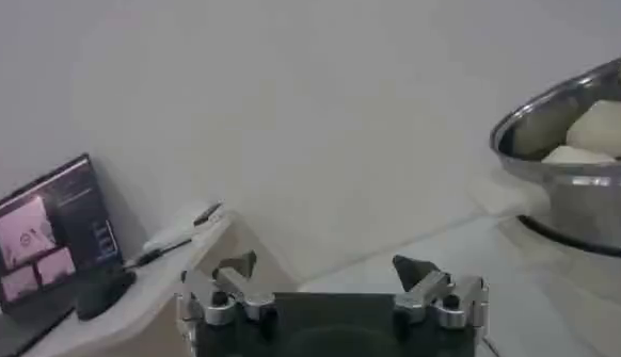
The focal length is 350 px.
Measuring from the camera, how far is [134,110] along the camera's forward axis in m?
0.73

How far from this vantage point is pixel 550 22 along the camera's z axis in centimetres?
54.5

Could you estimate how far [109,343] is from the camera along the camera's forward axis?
425mm

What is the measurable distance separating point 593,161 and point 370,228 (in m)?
0.45

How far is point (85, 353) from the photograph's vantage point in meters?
0.44

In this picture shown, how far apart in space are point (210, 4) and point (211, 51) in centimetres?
8.2

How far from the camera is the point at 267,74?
65.7cm

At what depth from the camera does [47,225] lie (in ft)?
2.65

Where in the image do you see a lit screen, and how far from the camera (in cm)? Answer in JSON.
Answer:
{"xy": [43, 232], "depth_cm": 81.3}

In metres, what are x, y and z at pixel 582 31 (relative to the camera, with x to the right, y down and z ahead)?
(0.420, -0.228, 0.540)

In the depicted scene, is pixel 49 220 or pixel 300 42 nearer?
pixel 300 42

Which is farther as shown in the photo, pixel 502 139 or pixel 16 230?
pixel 16 230

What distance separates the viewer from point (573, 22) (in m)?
0.54

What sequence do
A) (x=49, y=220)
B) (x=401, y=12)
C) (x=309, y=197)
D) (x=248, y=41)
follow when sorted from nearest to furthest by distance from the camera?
(x=401, y=12) < (x=248, y=41) < (x=309, y=197) < (x=49, y=220)

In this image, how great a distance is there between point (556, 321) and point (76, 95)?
0.92 m

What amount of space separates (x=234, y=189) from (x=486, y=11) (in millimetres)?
560

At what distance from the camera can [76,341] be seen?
1.487 ft

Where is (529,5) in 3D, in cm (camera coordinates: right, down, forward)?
(34.3, -27.0, 54.3)
